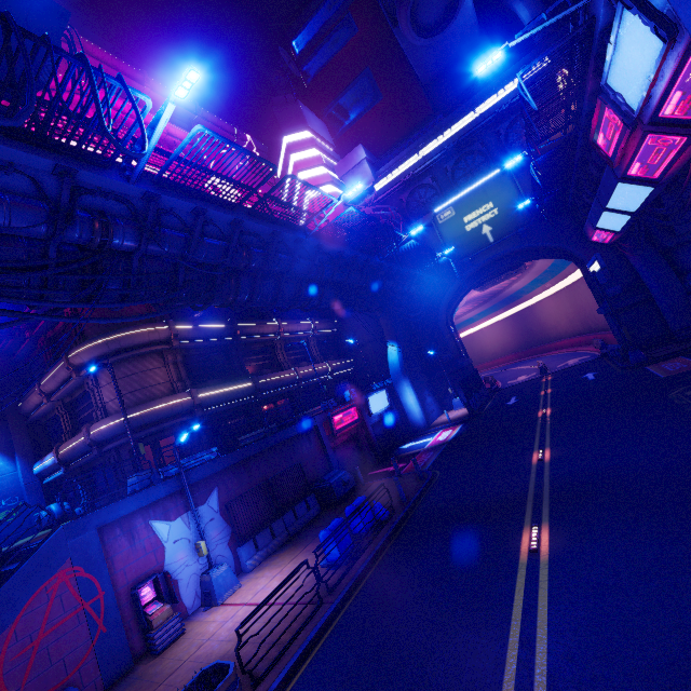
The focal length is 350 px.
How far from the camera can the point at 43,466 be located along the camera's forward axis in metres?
23.4

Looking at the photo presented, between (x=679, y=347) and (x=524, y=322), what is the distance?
34763 millimetres

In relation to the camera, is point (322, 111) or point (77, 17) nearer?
point (77, 17)

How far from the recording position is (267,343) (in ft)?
97.7

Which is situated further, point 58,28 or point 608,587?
point 58,28

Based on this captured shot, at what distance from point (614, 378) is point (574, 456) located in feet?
41.0

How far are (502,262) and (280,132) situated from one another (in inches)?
1168

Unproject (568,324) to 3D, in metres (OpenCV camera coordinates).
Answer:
(29.60, -2.80, 45.88)

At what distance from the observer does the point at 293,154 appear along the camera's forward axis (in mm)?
41000

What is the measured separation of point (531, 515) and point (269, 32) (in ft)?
250

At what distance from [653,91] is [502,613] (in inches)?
542

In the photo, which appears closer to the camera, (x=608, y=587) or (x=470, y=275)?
(x=608, y=587)

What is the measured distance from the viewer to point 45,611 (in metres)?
9.41

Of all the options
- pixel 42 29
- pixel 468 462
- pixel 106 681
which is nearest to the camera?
pixel 106 681

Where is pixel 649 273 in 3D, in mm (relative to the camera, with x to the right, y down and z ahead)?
(21415, -5059, 24344)

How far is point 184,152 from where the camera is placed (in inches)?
1181

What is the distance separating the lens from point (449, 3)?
1189 inches

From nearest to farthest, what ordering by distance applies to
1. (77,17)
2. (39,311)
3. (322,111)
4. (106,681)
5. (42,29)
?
(106,681)
(42,29)
(39,311)
(77,17)
(322,111)

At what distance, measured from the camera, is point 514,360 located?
199ft

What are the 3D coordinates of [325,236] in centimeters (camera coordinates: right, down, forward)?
(-95, -518, 1648)

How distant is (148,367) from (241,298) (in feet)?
35.3

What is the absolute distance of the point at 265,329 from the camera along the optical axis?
94.8 feet

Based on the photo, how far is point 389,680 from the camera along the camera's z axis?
654 cm
